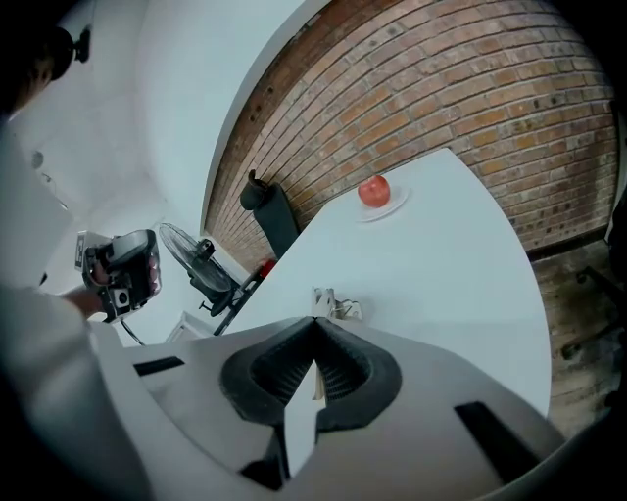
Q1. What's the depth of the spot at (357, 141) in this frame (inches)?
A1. 20.9 inches.

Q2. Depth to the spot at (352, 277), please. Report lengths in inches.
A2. 9.8 inches.

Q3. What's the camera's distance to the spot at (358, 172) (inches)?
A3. 24.6 inches.

